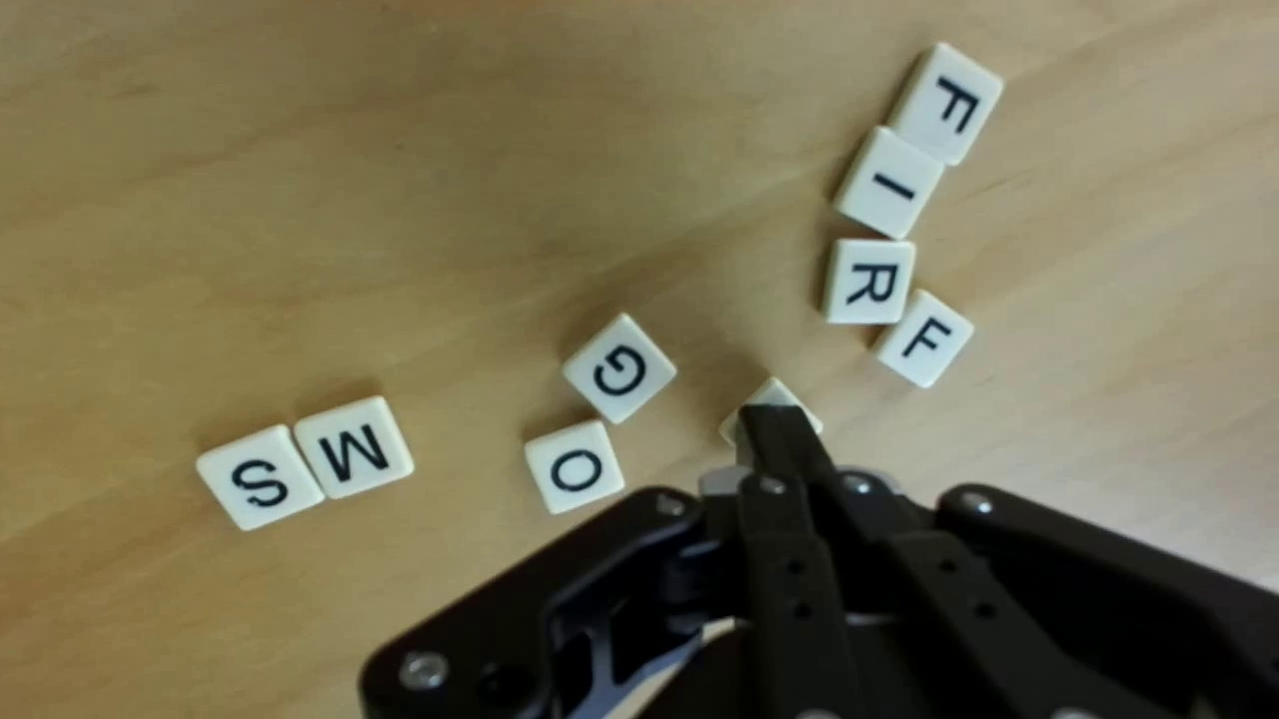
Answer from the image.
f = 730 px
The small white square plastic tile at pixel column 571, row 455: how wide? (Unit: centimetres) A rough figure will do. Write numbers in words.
two centimetres
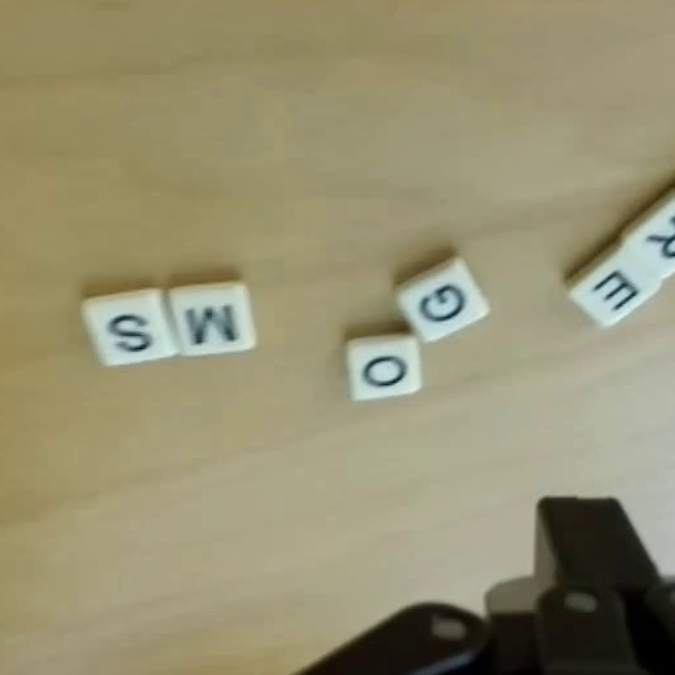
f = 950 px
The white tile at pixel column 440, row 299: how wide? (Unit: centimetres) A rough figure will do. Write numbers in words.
two centimetres
